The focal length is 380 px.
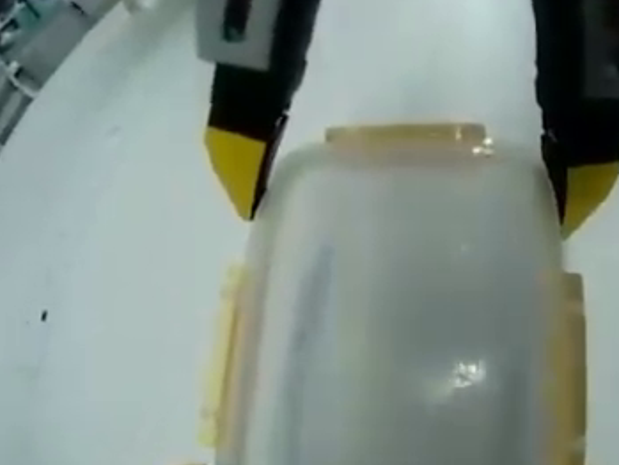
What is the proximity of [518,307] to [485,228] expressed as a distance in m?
0.042

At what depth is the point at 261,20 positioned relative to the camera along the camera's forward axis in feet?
0.271

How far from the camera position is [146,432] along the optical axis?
194 millimetres

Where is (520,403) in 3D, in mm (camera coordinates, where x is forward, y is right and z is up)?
(116, 80, -65)

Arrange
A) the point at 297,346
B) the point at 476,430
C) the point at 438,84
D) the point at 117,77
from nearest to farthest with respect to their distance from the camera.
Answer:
the point at 476,430, the point at 297,346, the point at 438,84, the point at 117,77

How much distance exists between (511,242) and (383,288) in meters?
0.064

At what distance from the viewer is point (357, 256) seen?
0.564 ft

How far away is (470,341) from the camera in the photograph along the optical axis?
137 millimetres

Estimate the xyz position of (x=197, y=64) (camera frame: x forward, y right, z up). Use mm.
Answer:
(378, -131, 188)

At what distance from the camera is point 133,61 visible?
18.79 inches

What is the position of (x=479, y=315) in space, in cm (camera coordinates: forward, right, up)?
(14.2, 7.0, -3.3)

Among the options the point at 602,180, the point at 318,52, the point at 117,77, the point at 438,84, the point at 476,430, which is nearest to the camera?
the point at 602,180

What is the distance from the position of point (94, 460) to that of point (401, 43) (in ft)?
1.297

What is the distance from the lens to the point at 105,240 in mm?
288

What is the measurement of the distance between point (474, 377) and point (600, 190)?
0.086 m

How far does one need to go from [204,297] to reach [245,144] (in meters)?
0.134

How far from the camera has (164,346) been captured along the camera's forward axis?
21.6 centimetres

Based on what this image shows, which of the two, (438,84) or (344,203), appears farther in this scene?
(438,84)

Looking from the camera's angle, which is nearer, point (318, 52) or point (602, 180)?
point (602, 180)

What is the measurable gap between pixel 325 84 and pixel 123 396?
0.873 feet

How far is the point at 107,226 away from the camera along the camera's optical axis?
29.6 cm

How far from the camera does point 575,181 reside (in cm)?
9.5
